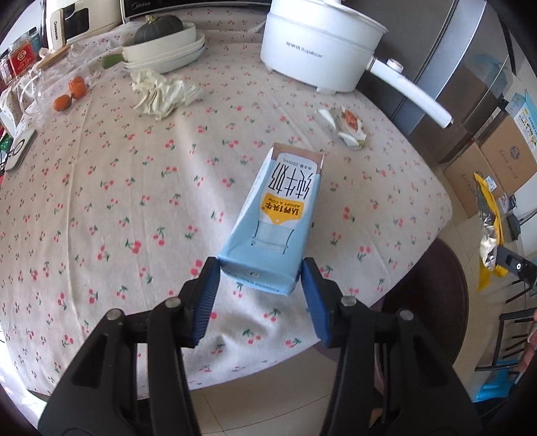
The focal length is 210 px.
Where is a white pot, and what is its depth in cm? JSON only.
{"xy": [323, 44], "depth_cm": 23.7}
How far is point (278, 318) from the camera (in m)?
0.14
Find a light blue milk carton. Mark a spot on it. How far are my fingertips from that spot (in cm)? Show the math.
Where the fingertips would meet: at (259, 265), depth ≈ 13.1 cm
Light blue milk carton: at (261, 252), depth ≈ 11.3 cm
Forward = object depth − fingertip depth = 11.3 − 13.1 = -1.8 cm
Right of the fingertips ≈ 0.1 cm
Down from the fingertips ≈ -1.2 cm
Total distance = √(forward² + right² + down²) = √((-1.8)² + 0.1² + (-1.2)²) = 2.2 cm
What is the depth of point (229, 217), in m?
0.17
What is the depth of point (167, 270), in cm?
15.7
